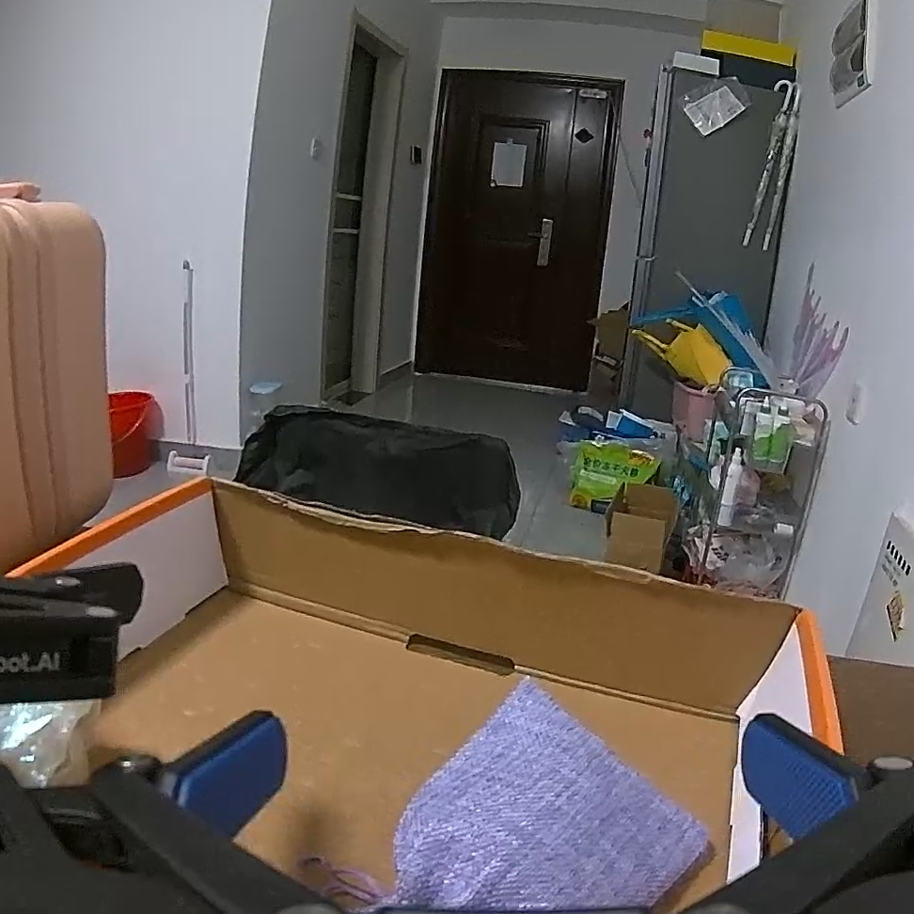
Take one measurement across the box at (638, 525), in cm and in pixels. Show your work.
Physical size ≈ 18.5 cm
Opposite edges: (606, 518), (671, 533)
Size in pixels = √((671 - 606)² + (533 - 518)²) = 67 px
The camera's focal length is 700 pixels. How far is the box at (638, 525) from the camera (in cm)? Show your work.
Depth = focal length · physical size / size in pixels = 700 · 18.5 / 67 = 193.3 cm
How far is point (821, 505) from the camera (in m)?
1.683
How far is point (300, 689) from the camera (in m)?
0.326
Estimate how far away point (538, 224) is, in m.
4.184
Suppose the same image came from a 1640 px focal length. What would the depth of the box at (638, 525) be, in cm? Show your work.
Depth = focal length · physical size / size in pixels = 1640 · 18.5 / 67 = 452.8 cm
